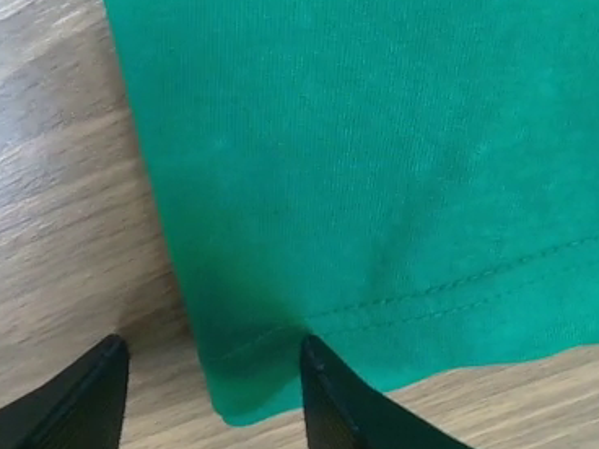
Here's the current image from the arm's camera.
(1) Estimate how far from the lens pixel (x=503, y=122) is. Give it in metres. Digits only.
Solution: 0.128
(2) Judge whether pixel (x=541, y=384) lies more than 0.074 meters away from the camera. Yes or no?
Solution: yes
(3) How far does pixel (x=568, y=402) lie from the point of view of this shot, in metres? Digits only.
Solution: 0.182
(4) what's the real distance pixel (x=267, y=405) to pixel (x=568, y=402)
Give it in metres. Digits only.
Solution: 0.086
(5) Is pixel (x=70, y=252) set back farther from the camera than pixel (x=267, y=405)? Yes or no?
Solution: no
(6) Checking: how far is pixel (x=520, y=252) from my camera right now, in metres? Digits only.
Solution: 0.145
(7) What's the camera's distance to pixel (x=577, y=443), in metres? Digits only.
Solution: 0.193
